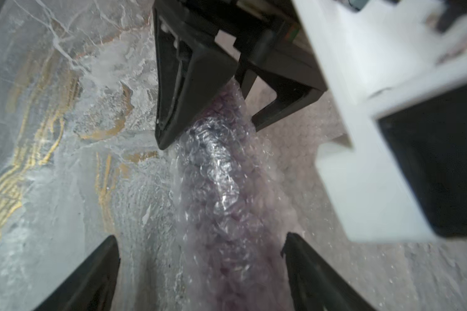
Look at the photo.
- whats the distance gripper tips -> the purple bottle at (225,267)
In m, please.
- roughly 0.012 m
